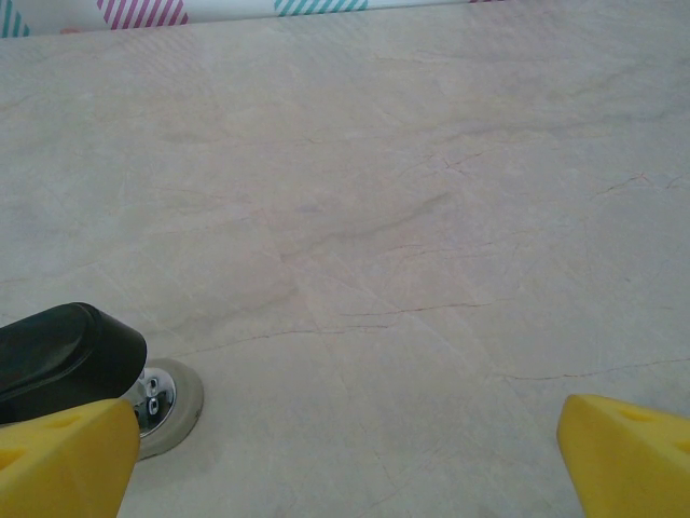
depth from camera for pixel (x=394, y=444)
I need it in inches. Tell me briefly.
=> Pixel (x=394, y=444) appears at a camera distance of 6.0 in.
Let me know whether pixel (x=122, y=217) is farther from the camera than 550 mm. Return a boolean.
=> False
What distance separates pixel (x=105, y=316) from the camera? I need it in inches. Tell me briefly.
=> The camera sees pixel (x=105, y=316) at a depth of 5.1 in.
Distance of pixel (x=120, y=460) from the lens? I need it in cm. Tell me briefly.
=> The z-distance from the camera to pixel (x=120, y=460) is 8.7 cm.
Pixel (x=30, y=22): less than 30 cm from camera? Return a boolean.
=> False
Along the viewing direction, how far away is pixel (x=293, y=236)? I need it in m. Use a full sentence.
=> From where the picture was taken, pixel (x=293, y=236) is about 0.219 m away.
